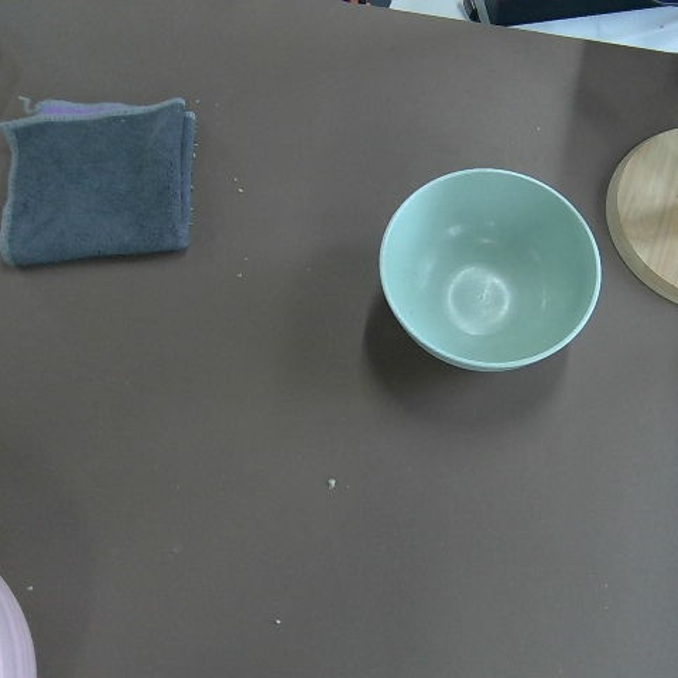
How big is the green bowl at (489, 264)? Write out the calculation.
Actual size ≈ 13.2 cm
Edge pixels: (396, 315), (584, 221)
Size in pixels = sqrt((584 - 396)^2 + (315 - 221)^2) = 210 px
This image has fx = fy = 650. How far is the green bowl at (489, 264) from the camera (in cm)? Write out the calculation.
Depth = focal length * actual size / size in pixels = 650 * 13.2 / 210 = 40.9 cm
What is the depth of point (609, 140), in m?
0.497
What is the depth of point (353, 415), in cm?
41.6
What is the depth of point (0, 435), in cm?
40.3
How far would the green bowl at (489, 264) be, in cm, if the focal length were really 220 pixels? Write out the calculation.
Depth = focal length * actual size / size in pixels = 220 * 13.2 / 210 = 13.8 cm
